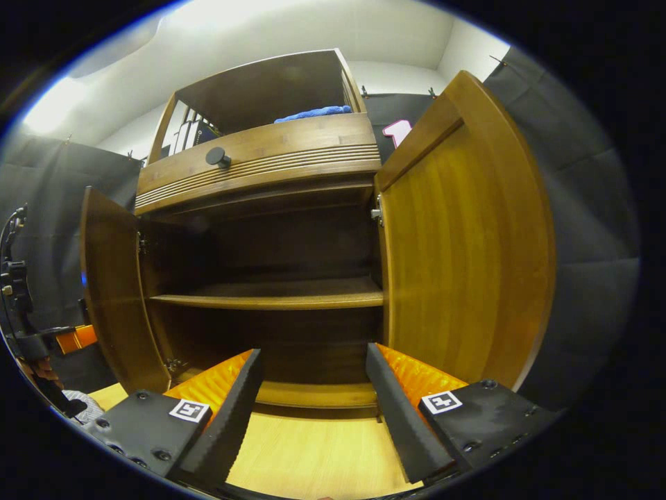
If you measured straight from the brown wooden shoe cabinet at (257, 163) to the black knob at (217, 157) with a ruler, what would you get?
7.5 centimeters
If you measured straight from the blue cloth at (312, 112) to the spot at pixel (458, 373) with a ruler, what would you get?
52.7 centimeters
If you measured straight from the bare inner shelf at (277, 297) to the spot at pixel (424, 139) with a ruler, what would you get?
39.2 centimeters
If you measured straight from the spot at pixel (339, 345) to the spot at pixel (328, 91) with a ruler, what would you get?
105.3 centimeters
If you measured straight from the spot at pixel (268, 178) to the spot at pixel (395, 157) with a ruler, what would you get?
22.1 centimeters
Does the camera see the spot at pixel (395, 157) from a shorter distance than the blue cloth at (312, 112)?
yes
